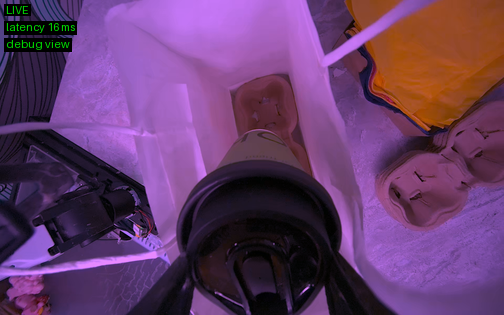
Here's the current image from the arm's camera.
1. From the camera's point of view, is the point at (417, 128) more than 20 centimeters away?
yes
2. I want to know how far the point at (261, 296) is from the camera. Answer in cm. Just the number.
8.2
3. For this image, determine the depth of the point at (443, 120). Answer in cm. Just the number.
27.3
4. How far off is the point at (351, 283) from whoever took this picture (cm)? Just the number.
7.1
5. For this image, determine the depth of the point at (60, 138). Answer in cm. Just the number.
42.6
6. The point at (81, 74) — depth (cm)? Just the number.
40.2
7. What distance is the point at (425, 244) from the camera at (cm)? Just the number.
35.0
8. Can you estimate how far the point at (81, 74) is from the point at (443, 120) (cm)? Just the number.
70.9
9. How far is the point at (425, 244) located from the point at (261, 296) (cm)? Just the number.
43.9
